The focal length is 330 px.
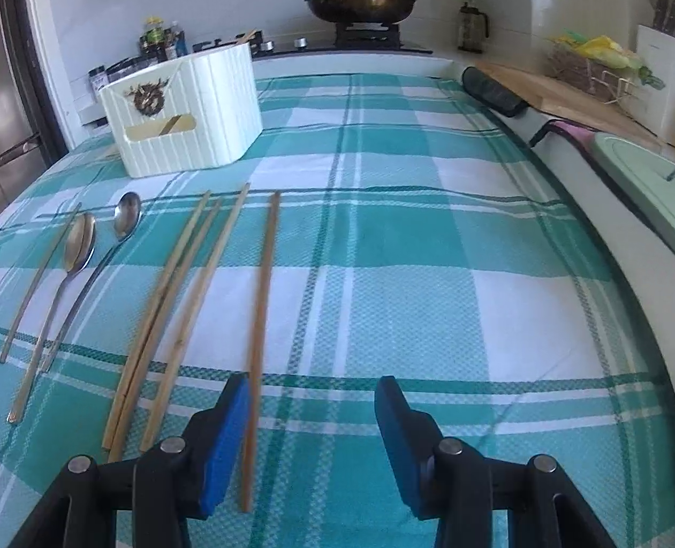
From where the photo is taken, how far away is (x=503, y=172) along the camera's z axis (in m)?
0.295

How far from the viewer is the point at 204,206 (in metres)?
0.266

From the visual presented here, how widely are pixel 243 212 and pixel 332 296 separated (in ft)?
0.384

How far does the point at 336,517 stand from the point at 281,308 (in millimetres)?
115

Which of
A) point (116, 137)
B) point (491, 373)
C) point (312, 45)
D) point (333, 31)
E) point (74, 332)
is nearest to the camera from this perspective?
point (491, 373)

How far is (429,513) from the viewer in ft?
0.198

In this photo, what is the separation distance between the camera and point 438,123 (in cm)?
39.7

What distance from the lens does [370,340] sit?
0.166 meters

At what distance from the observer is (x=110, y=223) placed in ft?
0.880

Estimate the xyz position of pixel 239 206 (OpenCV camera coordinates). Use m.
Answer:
(-0.079, -0.056, 0.257)

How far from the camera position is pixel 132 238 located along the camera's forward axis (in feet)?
0.798

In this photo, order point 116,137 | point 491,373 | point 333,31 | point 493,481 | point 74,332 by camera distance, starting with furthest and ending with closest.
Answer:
point 333,31, point 116,137, point 74,332, point 491,373, point 493,481

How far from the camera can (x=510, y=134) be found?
0.356 m

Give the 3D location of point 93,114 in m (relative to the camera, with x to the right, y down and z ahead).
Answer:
(-0.703, -0.493, 0.688)

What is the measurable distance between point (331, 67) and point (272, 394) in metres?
0.712

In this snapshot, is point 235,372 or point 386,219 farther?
point 386,219

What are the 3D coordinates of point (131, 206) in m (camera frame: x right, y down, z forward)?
(-0.180, -0.063, 0.247)

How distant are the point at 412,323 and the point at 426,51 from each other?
77.4 cm

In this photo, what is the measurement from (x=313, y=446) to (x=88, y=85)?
115.8 centimetres

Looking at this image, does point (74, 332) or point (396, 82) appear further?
point (396, 82)

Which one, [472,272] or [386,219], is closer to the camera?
[472,272]

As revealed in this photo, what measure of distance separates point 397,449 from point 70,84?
44.83 inches

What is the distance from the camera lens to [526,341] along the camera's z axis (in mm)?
157
